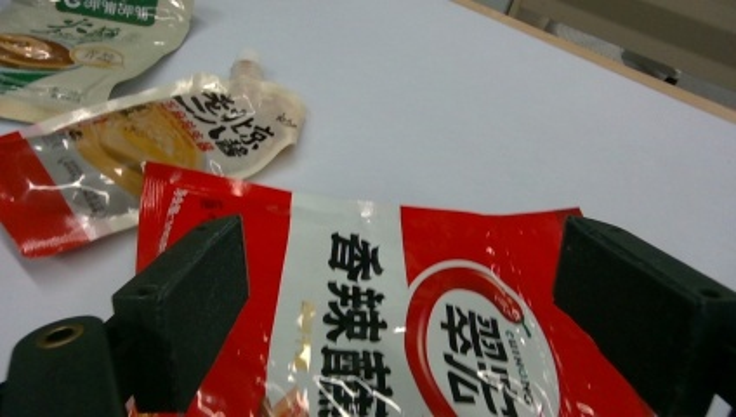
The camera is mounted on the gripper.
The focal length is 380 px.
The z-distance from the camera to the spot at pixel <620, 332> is 0.075 m.
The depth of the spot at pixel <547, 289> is 0.180 m.
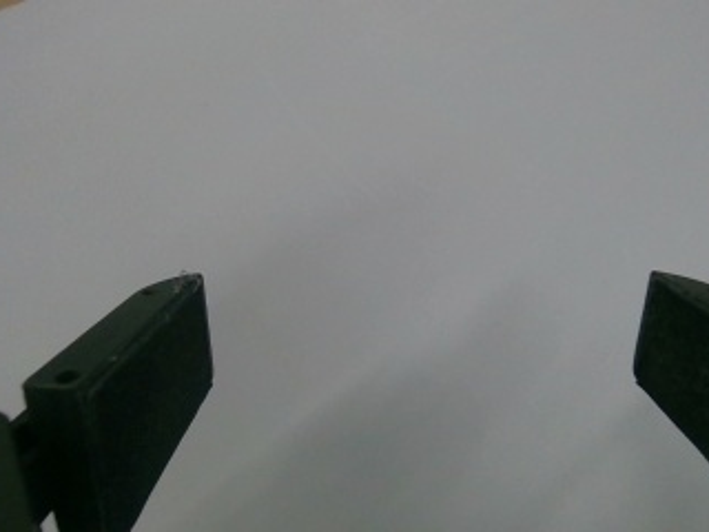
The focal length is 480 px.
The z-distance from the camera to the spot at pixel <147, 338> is 0.072 m.
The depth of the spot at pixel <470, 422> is 0.131 m.
